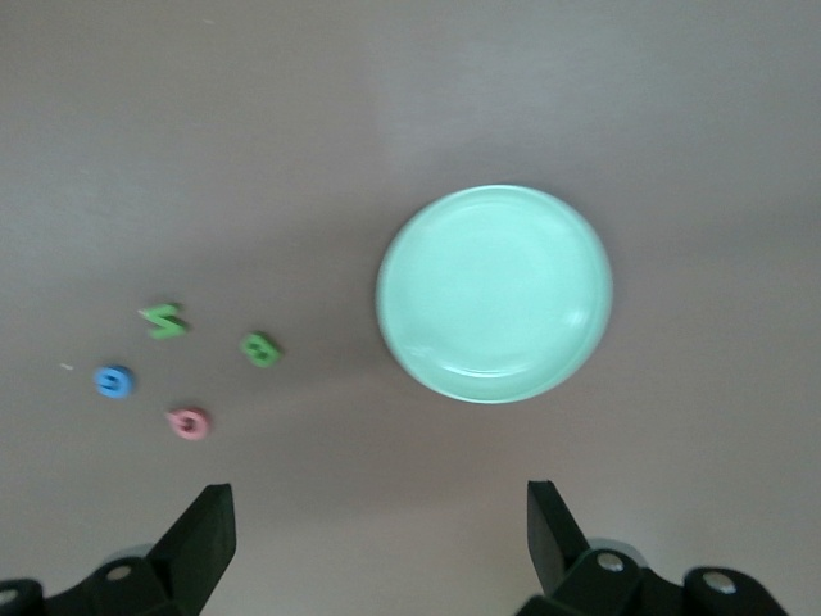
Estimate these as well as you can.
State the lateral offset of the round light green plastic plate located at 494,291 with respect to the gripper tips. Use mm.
right: 87 millimetres
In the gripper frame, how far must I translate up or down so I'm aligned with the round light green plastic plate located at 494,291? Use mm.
up: 42 millimetres
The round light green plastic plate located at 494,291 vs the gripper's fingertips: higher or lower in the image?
higher
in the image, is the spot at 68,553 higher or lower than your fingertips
lower
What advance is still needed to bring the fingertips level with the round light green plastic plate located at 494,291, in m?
roughly 0.296 metres
